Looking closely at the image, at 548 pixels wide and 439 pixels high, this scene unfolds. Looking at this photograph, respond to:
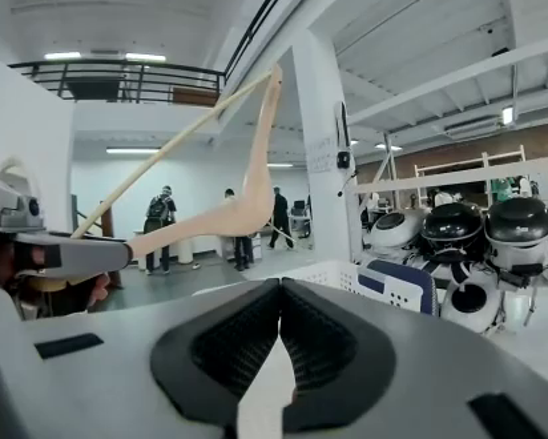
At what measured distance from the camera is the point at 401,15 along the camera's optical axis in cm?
96.3

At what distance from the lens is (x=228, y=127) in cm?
293.1

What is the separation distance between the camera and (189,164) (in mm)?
4053

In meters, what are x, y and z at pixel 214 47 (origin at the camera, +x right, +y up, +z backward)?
(-1.381, 3.721, -3.333)

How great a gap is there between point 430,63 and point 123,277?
212.08 inches

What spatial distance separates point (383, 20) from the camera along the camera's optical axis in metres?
1.059

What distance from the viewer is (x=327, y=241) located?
4.184 feet

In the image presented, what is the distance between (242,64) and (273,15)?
0.700m

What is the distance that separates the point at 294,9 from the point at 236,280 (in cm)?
344.4

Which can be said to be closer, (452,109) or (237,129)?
(452,109)

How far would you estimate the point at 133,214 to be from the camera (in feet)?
11.936

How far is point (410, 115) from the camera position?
969mm

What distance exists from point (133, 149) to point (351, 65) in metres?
3.825

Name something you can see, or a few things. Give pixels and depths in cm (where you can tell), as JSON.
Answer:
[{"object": "hanger", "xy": [209, 222]}, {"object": "container", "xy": [329, 276], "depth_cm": 49.7}]

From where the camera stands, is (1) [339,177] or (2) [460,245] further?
(1) [339,177]

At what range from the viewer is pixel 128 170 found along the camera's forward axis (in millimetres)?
3510

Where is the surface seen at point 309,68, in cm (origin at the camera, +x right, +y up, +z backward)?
(23.9, 101.6, -110.7)

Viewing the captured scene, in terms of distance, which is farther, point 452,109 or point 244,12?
point 244,12
